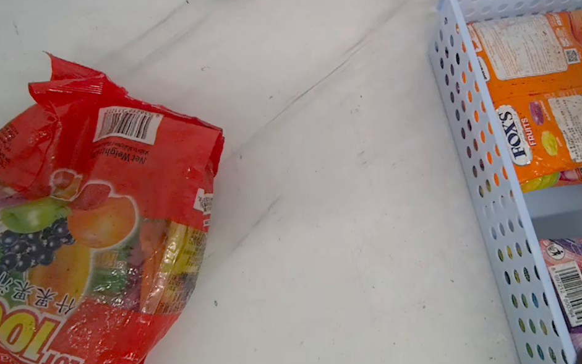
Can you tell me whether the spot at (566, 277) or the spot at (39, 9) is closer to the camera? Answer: spot at (566, 277)
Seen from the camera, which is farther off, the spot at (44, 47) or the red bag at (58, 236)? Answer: spot at (44, 47)
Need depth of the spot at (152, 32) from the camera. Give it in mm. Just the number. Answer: 352
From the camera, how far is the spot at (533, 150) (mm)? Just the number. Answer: 272
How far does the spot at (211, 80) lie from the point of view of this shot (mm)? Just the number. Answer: 339
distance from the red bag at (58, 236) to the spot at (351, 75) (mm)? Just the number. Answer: 227
